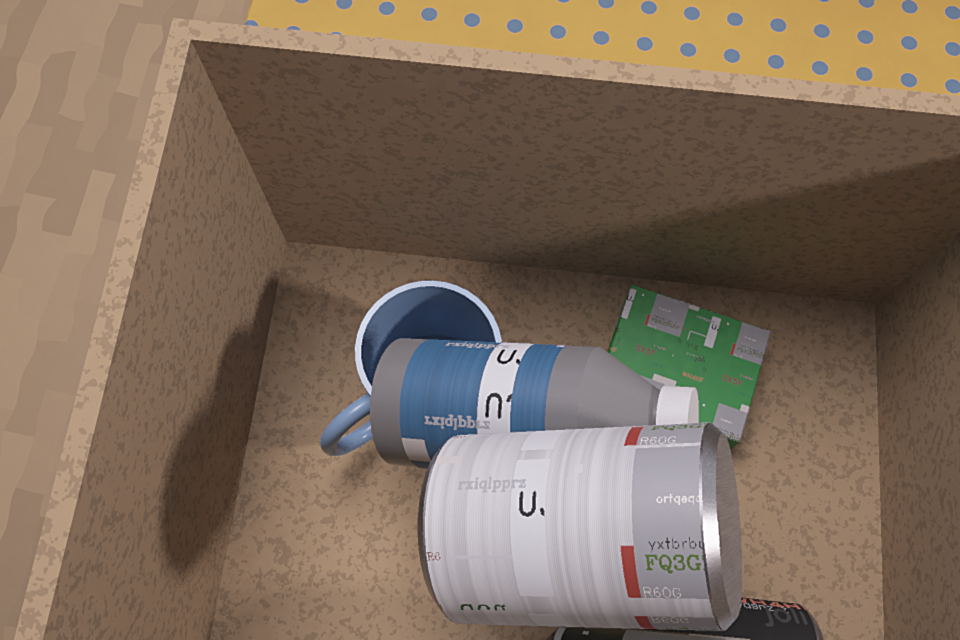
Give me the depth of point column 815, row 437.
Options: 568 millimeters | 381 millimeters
568 millimeters
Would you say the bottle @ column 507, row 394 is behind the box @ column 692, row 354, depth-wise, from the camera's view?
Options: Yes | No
No
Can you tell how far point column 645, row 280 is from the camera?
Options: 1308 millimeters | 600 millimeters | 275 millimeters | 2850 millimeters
600 millimeters
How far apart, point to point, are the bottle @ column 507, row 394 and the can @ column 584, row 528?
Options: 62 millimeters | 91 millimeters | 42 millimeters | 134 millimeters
91 millimeters
